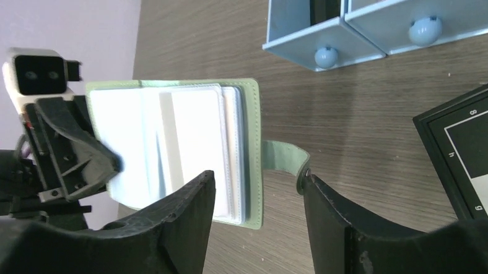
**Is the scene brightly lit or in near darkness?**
The scene is well lit, with the wooden surface clearly visible.

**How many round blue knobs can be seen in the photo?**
Two round blue knobs can be seen.

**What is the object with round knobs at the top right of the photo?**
It is a light blue piece that looks like a small set of drawers.

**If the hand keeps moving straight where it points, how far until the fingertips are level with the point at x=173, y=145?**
3.8 cm

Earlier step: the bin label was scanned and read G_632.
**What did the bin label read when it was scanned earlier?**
The bin label read G_632.

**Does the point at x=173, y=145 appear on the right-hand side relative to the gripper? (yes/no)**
No

